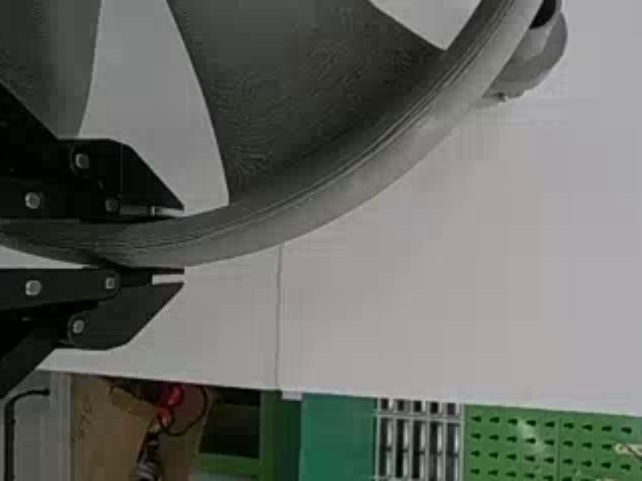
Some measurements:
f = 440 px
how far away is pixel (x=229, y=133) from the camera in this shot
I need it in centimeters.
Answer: 14.9
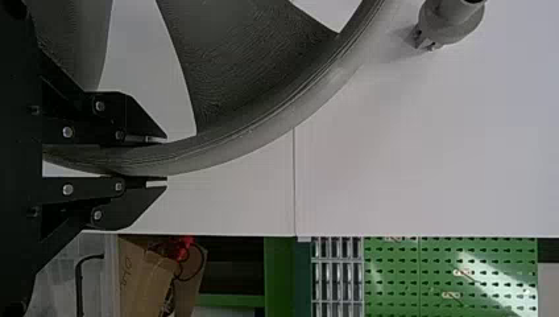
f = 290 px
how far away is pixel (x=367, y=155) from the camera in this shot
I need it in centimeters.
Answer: 41.8
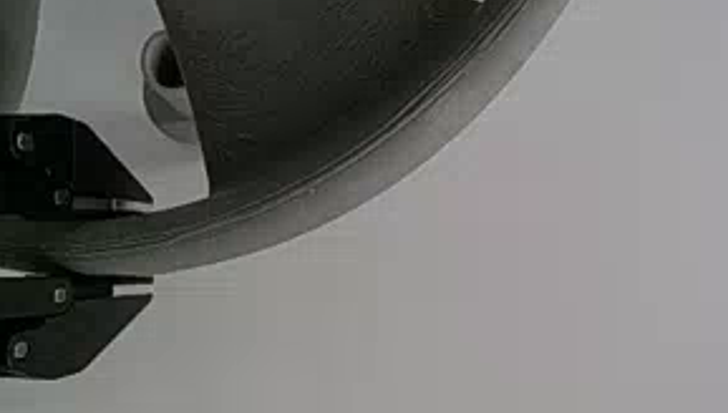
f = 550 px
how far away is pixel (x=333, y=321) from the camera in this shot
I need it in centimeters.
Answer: 38.3
